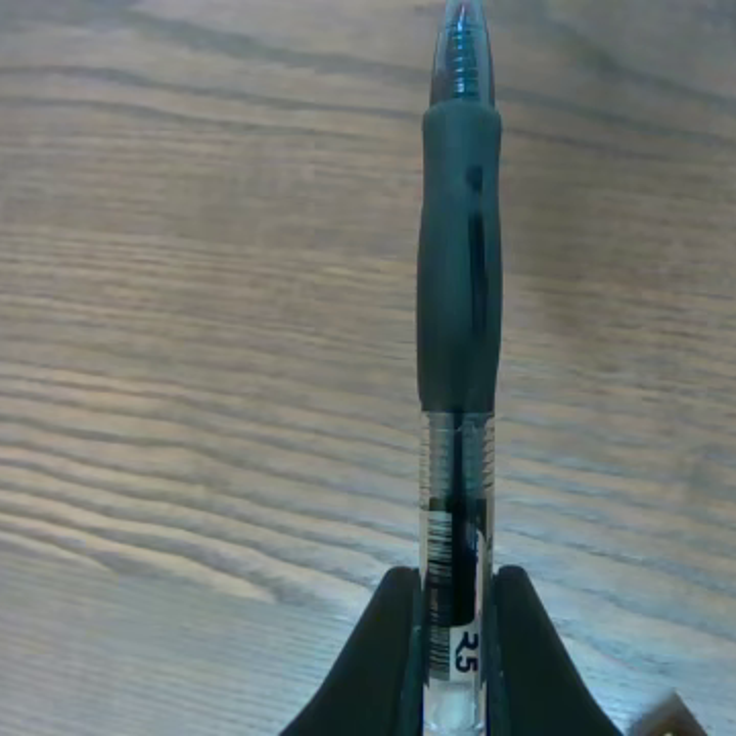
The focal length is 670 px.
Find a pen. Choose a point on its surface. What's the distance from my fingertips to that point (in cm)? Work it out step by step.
Where the fingertips would meet: pixel (444, 603), depth ≈ 9.5 cm
Pen: pixel (461, 121), depth ≈ 8.5 cm
Forward = object depth - fingertip depth = 8.5 - 9.5 = -1.0 cm
Right of the fingertips ≈ 0.2 cm
Down from the fingertips ≈ -6.5 cm
Total distance = sqrt(forward^2 + right^2 + down^2) = sqrt((-1.0)^2 + 0.2^2 + (-6.5)^2) = 6.6 cm
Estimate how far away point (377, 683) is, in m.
0.06
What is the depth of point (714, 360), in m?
0.24
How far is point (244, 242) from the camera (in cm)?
27.8
